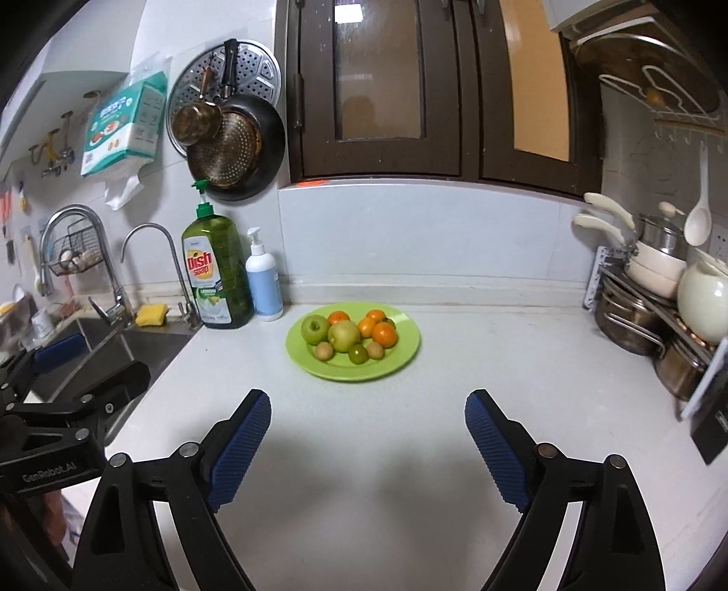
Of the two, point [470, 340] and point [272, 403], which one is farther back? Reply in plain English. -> That's point [470, 340].
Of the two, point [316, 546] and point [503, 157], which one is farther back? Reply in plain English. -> That's point [503, 157].
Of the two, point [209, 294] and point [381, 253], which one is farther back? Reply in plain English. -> That's point [381, 253].
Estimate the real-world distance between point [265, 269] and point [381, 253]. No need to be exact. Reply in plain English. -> I get 23 cm.
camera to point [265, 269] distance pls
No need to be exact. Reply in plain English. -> Close to 49 cm.
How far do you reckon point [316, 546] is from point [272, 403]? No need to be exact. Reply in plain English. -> Looks like 21 cm.
